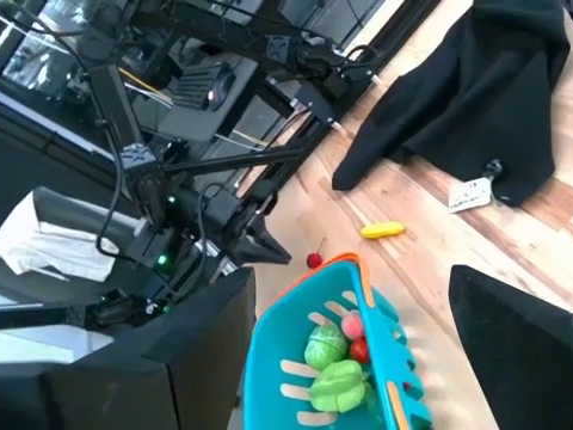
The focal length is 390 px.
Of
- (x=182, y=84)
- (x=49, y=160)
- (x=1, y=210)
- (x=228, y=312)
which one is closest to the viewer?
(x=228, y=312)

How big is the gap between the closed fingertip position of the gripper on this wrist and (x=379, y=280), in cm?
37.6

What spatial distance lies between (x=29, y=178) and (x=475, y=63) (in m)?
3.233

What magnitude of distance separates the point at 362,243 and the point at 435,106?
0.688 ft

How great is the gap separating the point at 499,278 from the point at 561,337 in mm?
338

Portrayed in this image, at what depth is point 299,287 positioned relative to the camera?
0.432 meters

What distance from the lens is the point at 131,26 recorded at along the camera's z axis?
535 mm

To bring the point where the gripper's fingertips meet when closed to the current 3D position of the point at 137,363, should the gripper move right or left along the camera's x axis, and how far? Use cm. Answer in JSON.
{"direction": "left", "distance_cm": 4.2}

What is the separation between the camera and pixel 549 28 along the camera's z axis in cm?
41.0

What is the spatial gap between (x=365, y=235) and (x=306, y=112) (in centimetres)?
39.4

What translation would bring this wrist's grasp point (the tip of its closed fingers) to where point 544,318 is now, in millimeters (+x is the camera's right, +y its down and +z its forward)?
(28, 1, -40)

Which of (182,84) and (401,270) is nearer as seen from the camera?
(401,270)

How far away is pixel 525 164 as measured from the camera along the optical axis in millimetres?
379

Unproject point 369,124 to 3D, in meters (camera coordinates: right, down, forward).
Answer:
(0.135, -0.146, 0.617)

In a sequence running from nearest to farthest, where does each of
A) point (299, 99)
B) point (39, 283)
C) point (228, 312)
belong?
point (228, 312) < point (299, 99) < point (39, 283)

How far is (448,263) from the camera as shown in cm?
40.6

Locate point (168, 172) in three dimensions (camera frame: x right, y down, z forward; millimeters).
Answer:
(-197, -72, 673)

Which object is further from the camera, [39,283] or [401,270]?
[39,283]

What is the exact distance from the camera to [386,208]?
51.7 centimetres

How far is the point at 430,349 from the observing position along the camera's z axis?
0.375 m

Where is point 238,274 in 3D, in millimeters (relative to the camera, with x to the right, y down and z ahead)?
(-12, 15, 102)

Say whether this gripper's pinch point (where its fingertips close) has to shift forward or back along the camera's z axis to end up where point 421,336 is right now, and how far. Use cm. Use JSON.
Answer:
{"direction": "forward", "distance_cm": 28.1}

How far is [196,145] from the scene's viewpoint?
3.780 feet

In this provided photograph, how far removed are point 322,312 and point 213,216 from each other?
205mm

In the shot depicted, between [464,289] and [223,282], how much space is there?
0.059 metres

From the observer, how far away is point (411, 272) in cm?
43.7

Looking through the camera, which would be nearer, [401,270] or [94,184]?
[401,270]
